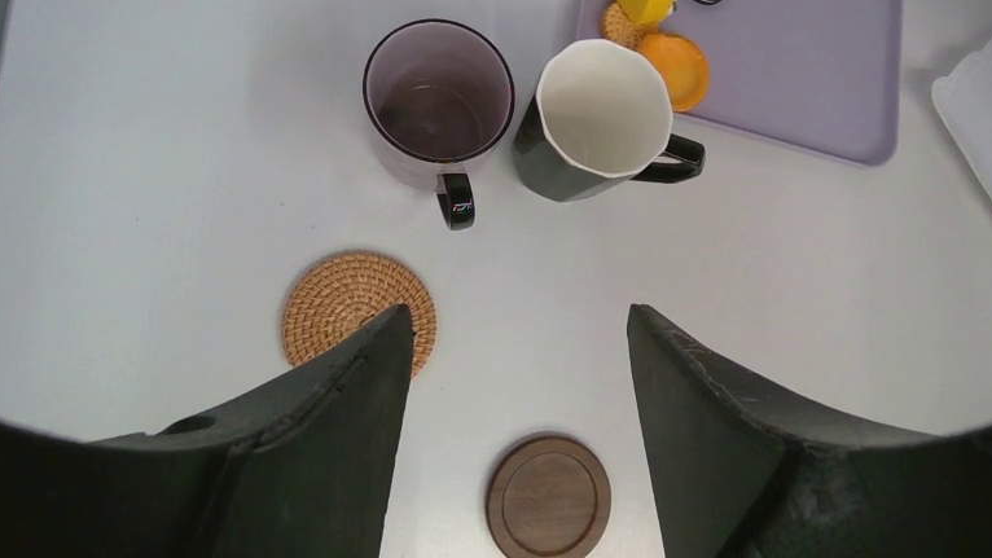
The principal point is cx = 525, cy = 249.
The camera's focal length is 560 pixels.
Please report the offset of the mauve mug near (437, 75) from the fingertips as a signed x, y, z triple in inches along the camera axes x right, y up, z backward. (-2.4, 5.5, -9.5)
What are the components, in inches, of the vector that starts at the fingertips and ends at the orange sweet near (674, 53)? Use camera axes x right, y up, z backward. (4.6, 6.7, -11.2)
